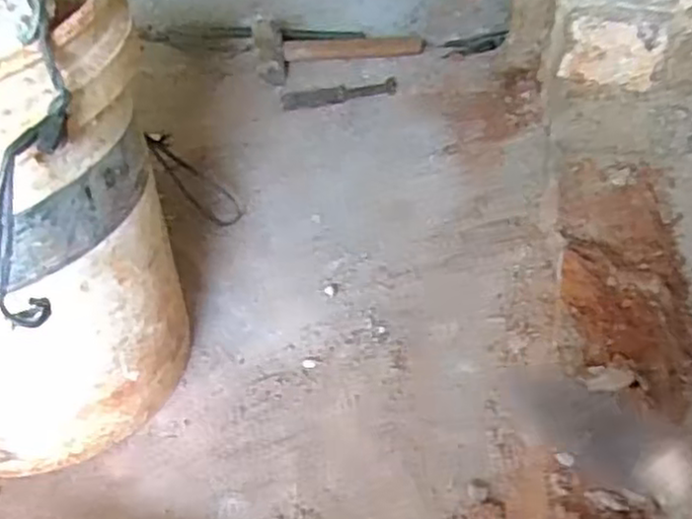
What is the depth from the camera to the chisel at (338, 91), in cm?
104.5
